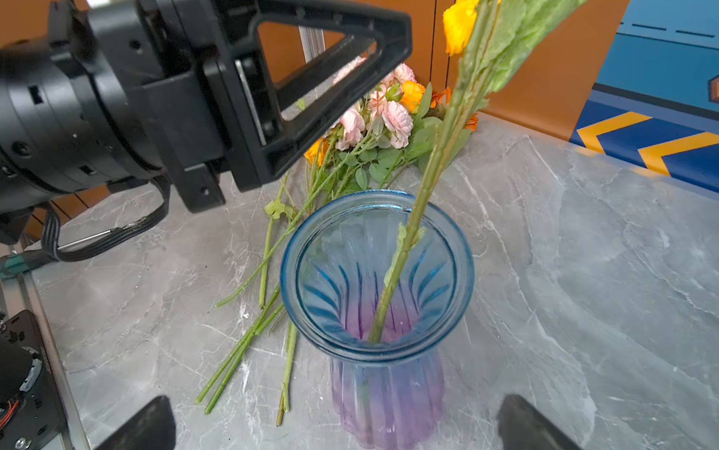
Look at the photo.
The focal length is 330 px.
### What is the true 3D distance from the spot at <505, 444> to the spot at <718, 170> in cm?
59.0 centimetres

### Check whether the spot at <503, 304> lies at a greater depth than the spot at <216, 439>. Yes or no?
Yes

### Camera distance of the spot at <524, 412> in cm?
8.6 centimetres

